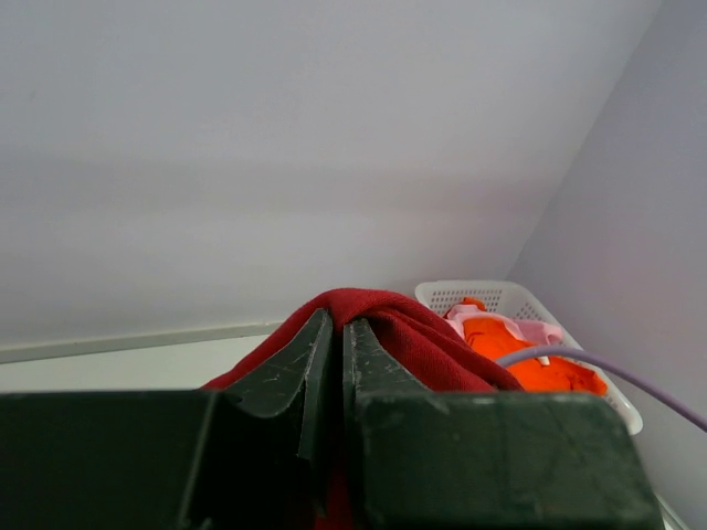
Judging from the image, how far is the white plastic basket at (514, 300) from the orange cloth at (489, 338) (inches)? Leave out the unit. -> 6.6
